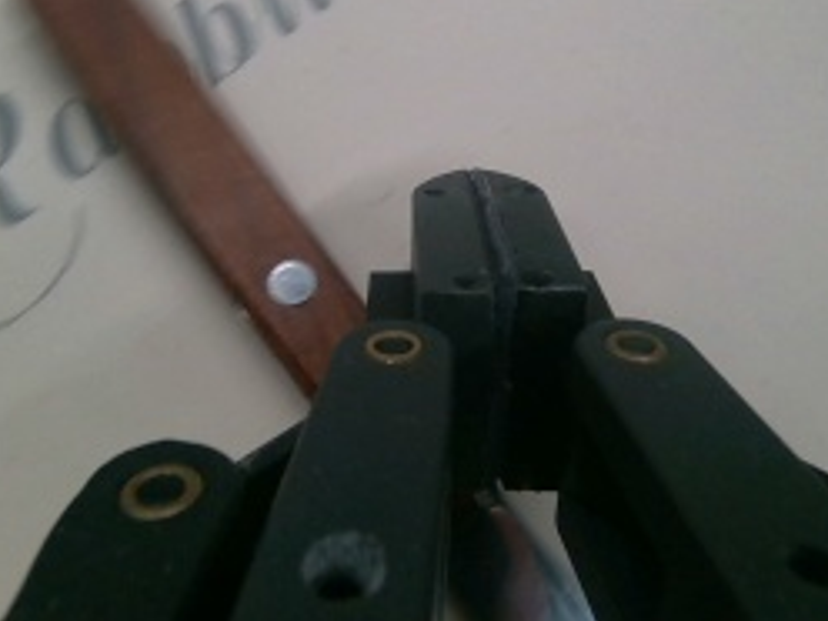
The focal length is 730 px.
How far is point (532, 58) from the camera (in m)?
0.13
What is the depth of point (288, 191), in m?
0.11
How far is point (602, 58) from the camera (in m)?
0.13
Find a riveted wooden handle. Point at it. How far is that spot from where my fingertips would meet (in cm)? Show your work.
Where the fingertips would meet: at (462, 236), depth ≈ 11.2 cm
Riveted wooden handle: at (191, 158), depth ≈ 11.0 cm
Forward = object depth - fingertip depth = 11.0 - 11.2 = -0.2 cm
Right of the fingertips ≈ -4.1 cm
Down from the fingertips ≈ -1.2 cm
Total distance = sqrt(forward^2 + right^2 + down^2) = sqrt((-0.2)^2 + (-4.1)^2 + (-1.2)^2) = 4.3 cm
